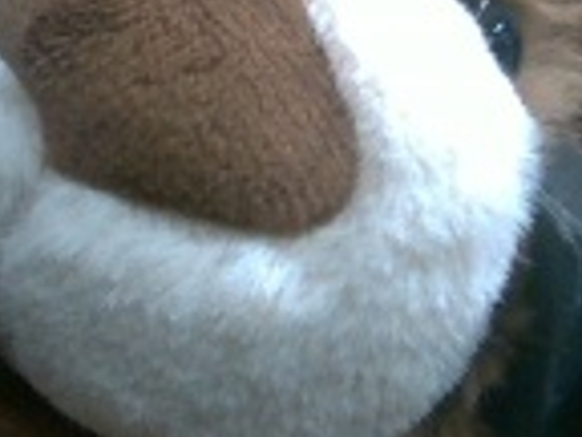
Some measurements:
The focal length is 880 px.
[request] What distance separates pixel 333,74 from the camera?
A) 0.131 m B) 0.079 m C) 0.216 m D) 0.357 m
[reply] B
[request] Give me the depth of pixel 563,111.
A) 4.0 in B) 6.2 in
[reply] A
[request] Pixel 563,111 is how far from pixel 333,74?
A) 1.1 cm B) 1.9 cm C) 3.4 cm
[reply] C
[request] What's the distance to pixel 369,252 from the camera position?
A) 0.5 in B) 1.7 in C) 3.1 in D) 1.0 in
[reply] C
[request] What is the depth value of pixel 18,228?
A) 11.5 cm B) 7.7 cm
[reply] B
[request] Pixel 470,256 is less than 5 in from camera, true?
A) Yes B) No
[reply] A
